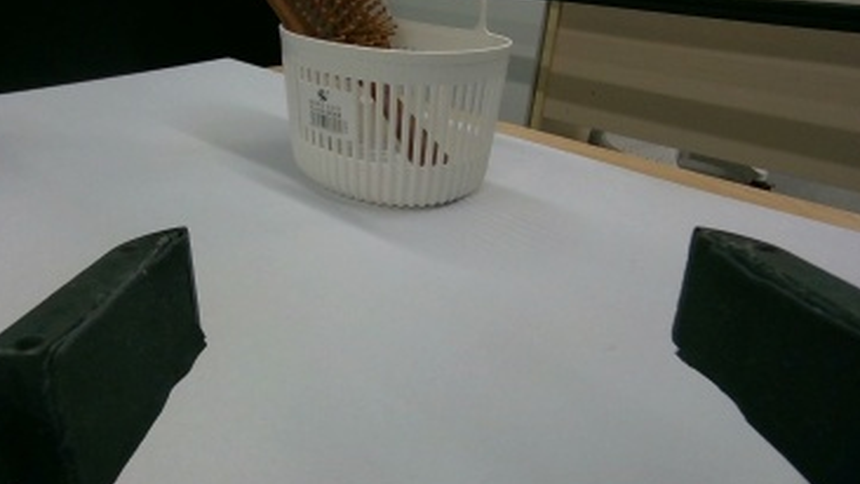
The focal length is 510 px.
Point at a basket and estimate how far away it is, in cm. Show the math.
Position in the image: (391, 109)
Opposite edges: (287, 88), (505, 65)
Size in the image = sqrt((505 - 287)**2 + (88 - 65)**2) = 219 px
Actual size ~ 14.1 cm
Distance = focal length * actual size / size in the image = 510 * 14.1 / 219 = 32.8 cm
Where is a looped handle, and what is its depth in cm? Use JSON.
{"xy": [482, 22], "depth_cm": 34.8}
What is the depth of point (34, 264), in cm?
26.4
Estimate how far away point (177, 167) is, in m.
0.379
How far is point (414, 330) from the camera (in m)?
0.235
